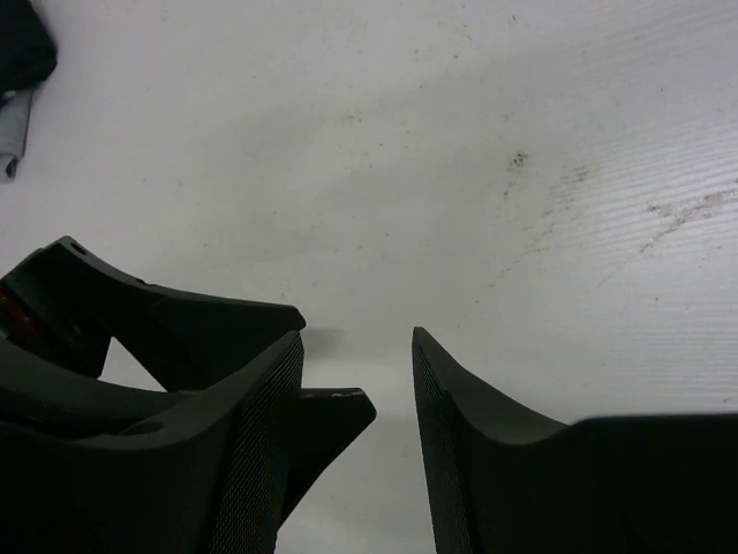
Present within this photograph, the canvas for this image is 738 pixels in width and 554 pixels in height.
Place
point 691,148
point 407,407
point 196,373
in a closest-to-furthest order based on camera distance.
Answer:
1. point 691,148
2. point 196,373
3. point 407,407

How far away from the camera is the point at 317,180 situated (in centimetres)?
30.6

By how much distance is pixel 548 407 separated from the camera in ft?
0.73

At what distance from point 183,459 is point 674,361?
0.21m

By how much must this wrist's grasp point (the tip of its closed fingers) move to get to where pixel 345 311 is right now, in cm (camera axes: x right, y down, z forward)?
(-1.1, 0.0, 13.9)

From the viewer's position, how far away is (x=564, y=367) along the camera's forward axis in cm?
22.0

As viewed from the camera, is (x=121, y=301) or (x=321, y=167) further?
(x=321, y=167)

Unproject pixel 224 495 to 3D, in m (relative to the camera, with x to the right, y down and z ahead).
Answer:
(-0.025, 0.037, 0.078)

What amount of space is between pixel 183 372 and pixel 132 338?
3.0 centimetres

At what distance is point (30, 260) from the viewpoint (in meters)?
0.19

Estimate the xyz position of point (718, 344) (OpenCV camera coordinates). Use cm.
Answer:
(14.7, 2.7, 19.0)

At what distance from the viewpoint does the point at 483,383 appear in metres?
0.10

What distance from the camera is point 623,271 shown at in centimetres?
21.0

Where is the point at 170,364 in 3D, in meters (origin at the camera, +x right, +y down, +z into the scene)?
(-0.101, 0.042, 0.226)

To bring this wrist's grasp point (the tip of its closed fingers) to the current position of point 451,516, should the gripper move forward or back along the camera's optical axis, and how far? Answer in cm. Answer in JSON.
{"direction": "back", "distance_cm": 5.9}

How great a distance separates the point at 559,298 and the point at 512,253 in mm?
33

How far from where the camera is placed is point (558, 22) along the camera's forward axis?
0.23 m

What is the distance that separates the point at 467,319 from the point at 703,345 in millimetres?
106

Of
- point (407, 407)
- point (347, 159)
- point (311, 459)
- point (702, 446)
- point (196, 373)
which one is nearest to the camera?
point (702, 446)

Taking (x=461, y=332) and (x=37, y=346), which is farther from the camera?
(x=461, y=332)

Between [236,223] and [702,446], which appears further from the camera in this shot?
[236,223]

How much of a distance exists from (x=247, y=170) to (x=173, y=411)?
0.929 feet

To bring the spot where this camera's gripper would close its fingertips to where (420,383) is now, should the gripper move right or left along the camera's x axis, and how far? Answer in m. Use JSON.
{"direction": "right", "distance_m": 0.020}

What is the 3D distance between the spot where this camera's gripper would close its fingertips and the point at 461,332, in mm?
113

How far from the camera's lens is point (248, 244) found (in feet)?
1.10

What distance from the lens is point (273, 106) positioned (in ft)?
1.09

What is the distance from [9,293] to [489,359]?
0.691 ft
